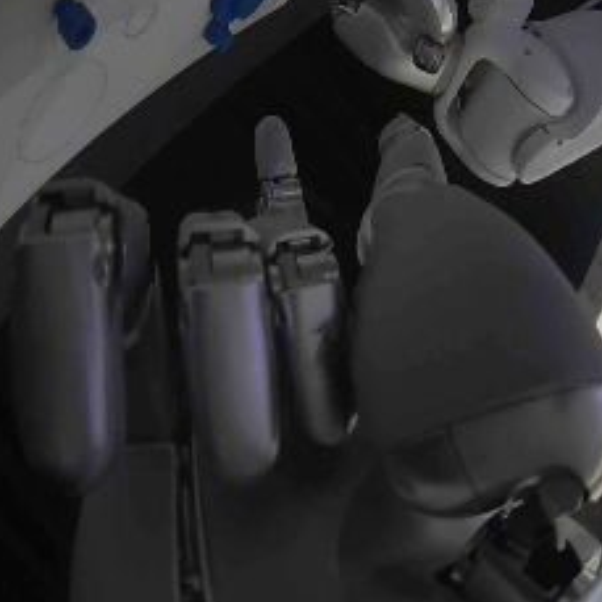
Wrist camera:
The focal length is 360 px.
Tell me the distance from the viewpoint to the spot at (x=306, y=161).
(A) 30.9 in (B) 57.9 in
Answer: A
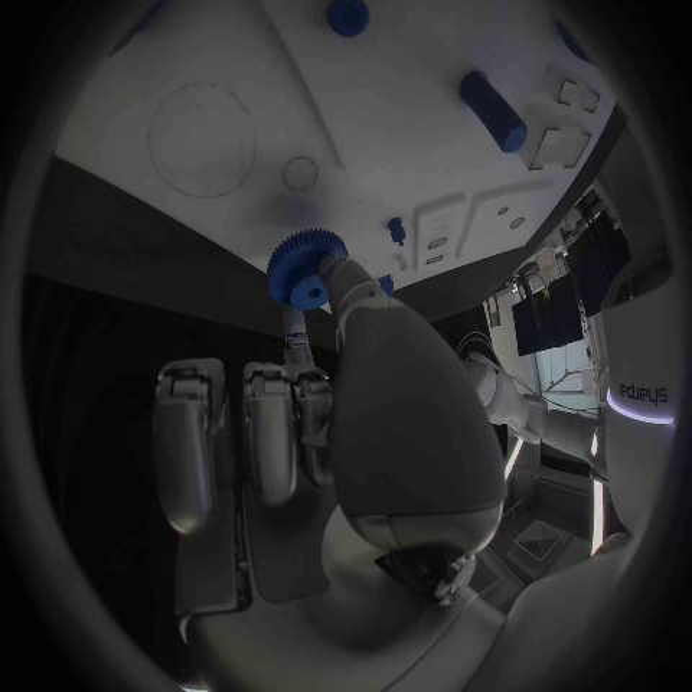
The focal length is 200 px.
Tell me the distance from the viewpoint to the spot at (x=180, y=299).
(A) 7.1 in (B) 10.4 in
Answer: A
